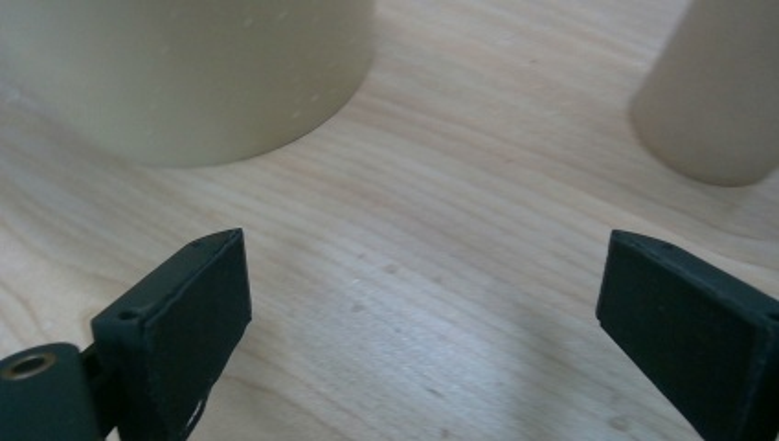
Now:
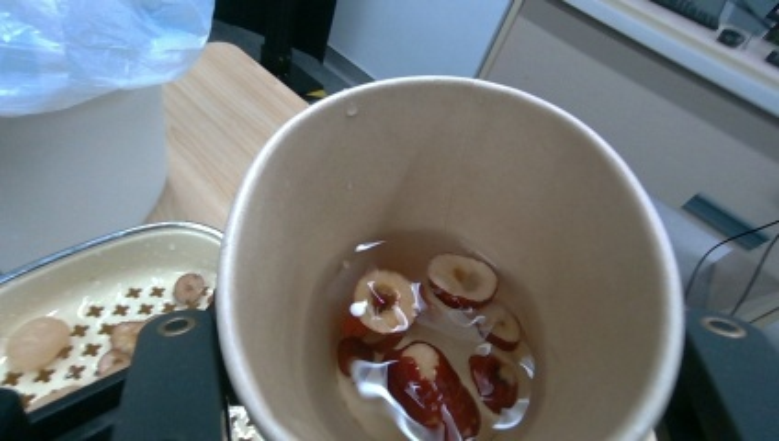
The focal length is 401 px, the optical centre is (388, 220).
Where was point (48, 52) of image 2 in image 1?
out of view
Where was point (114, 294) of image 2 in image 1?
out of view
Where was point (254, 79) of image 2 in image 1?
out of view
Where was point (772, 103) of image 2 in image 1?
out of view
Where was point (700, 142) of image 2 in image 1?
out of view
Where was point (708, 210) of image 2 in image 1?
out of view
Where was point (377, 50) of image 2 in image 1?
out of view
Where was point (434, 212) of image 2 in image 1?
out of view
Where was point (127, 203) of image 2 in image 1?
out of view
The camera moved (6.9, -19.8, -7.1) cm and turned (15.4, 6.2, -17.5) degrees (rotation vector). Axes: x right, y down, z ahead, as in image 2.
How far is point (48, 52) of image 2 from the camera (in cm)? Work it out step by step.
Same point in image 1: out of view, so can't triangulate
Estimated depth ≈ 16.8 cm
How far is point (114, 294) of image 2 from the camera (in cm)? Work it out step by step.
Same point in image 1: out of view, so can't triangulate
Estimated depth ≈ 20.9 cm
